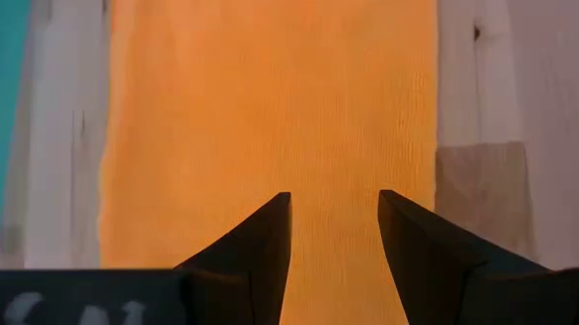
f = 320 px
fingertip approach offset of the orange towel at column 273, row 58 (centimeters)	8.8
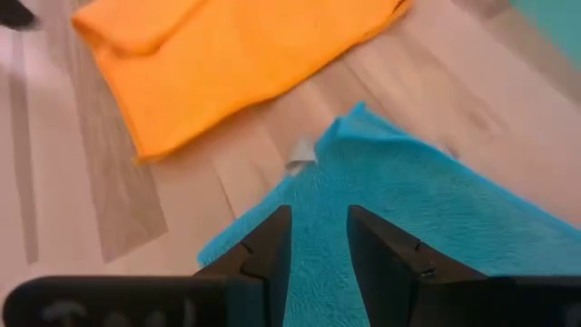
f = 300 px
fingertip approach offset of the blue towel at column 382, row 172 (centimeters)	7.1
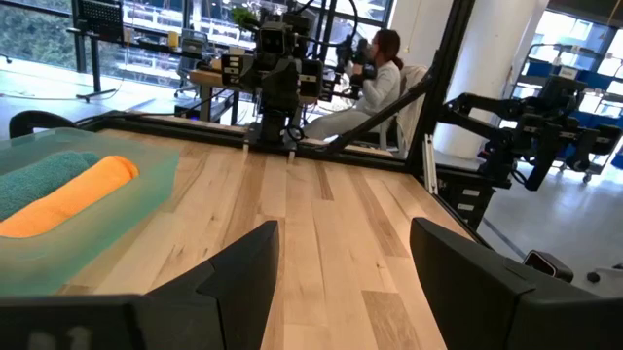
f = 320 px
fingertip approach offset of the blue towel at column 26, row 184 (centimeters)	24.8
